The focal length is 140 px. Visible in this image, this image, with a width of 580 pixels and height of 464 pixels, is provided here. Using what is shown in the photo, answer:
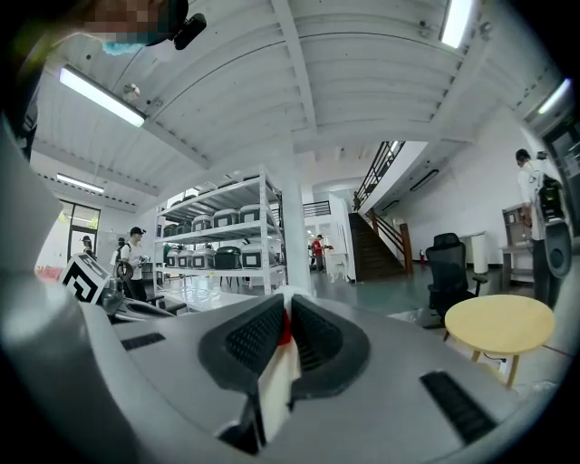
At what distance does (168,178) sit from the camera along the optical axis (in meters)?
2.413

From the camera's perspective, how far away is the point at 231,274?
1157 mm

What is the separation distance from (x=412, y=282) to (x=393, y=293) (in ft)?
2.417

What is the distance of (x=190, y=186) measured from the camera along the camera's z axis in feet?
7.917

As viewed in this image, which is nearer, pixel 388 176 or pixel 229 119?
pixel 229 119

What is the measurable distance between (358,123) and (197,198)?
239.3 cm

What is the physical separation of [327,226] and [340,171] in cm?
321.9

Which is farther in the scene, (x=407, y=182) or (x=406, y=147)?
(x=407, y=182)

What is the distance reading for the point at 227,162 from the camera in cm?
212.6

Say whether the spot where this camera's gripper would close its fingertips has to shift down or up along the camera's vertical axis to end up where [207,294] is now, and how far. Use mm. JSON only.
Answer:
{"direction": "down", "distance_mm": 869}

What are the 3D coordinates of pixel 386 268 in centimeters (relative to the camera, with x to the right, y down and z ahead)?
(264.2, 105.8, 325.7)

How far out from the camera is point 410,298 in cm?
150.2

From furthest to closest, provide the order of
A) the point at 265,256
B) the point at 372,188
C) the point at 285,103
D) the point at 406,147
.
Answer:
the point at 372,188 > the point at 406,147 > the point at 285,103 > the point at 265,256

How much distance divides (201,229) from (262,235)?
901 mm

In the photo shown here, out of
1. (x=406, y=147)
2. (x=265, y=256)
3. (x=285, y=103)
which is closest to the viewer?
(x=265, y=256)

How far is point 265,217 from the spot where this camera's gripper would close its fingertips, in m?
1.081

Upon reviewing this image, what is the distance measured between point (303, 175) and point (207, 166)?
6370 millimetres

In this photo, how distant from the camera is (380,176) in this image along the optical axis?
4135 millimetres

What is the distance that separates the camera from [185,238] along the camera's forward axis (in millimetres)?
1463

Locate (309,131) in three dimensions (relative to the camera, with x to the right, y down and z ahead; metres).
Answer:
(0.272, -1.411, 1.710)

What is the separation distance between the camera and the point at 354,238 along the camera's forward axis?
3223mm

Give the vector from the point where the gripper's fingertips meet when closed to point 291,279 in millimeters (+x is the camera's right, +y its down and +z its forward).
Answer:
(17, 494, 1364)

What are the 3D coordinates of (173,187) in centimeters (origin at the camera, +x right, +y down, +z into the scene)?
(-274.1, -101.4, 256.7)

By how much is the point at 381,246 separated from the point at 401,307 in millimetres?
3294

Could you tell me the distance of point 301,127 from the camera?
5.659 ft

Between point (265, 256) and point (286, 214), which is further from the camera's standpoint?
point (286, 214)

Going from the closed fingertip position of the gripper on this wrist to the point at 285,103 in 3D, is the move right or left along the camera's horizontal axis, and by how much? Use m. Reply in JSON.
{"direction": "left", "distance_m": 0.061}
